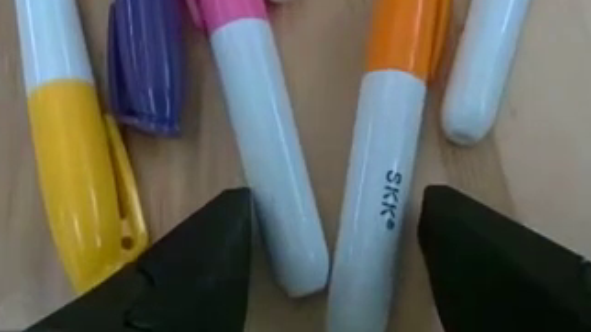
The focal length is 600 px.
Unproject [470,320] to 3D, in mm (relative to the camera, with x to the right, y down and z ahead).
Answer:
(26, 22, 89)

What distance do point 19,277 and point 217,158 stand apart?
4.1 centimetres

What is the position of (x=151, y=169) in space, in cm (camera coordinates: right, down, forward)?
(-2.7, 0.1, 11.2)

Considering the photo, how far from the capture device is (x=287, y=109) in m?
0.11

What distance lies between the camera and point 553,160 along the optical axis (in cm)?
11.8

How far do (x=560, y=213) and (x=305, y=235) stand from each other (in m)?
0.05

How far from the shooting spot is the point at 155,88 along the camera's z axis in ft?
0.35

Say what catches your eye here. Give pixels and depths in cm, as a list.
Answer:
- orange-capped marker (380, 145): 10.7 cm
- purple-capped marker (138, 17): 11.0 cm
- pink-capped marker (246, 92): 10.9 cm
- yellow-capped marker (70, 127): 10.3 cm

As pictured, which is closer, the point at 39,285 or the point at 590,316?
the point at 590,316

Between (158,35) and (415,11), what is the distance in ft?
0.16

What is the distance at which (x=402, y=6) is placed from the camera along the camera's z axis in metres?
0.12

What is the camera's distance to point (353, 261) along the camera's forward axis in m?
0.10

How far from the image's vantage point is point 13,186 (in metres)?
0.11

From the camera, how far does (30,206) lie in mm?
109

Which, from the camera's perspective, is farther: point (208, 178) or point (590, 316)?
point (208, 178)

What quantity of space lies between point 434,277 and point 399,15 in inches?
1.96

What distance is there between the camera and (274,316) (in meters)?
0.11

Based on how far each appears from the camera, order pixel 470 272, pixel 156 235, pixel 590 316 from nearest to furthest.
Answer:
1. pixel 590 316
2. pixel 470 272
3. pixel 156 235
